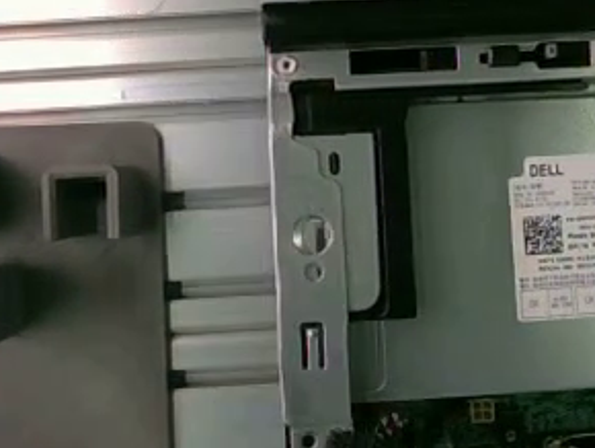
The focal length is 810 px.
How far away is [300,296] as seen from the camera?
0.20 metres

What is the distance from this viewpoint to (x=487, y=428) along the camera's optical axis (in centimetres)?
35.4

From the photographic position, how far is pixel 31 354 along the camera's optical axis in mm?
367

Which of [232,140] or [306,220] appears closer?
[306,220]

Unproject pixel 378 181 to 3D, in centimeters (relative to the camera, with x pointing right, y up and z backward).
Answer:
(2.0, 1.0, -19.8)

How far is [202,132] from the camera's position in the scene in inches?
14.41

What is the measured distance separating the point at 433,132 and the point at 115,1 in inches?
8.26

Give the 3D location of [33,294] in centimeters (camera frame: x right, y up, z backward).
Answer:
(-11.6, -3.1, -36.6)

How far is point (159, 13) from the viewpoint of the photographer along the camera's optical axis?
1.191ft

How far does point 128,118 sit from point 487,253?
0.682ft

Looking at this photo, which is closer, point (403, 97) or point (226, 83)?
point (403, 97)

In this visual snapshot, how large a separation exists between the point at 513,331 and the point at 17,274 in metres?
0.24

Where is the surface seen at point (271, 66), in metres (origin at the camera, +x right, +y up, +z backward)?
(-0.006, 0.039, -0.199)

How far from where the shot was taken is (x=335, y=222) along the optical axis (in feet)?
0.65

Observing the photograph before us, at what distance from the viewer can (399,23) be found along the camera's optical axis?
194 millimetres

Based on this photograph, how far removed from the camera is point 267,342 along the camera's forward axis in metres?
0.37

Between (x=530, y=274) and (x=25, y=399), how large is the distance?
0.813 feet

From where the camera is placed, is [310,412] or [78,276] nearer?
[310,412]

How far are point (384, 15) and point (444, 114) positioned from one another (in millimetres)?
31

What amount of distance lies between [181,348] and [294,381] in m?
0.18

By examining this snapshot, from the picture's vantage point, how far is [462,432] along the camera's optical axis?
0.35 metres
